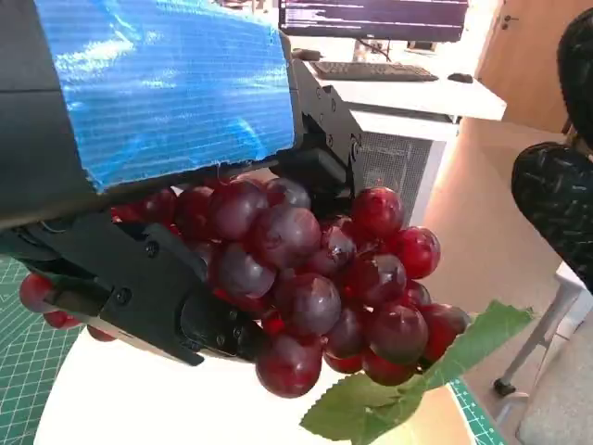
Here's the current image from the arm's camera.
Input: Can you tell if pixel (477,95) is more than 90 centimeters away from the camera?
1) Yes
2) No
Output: 1) Yes
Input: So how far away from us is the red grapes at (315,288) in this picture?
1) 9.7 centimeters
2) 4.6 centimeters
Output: 1) 9.7 centimeters
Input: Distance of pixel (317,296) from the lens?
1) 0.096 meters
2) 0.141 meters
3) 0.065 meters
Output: 1) 0.096 meters
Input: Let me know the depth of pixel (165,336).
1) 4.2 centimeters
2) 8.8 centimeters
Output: 2) 8.8 centimeters
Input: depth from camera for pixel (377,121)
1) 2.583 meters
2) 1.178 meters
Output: 2) 1.178 meters
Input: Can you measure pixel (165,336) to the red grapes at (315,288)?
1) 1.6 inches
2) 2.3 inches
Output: 1) 1.6 inches
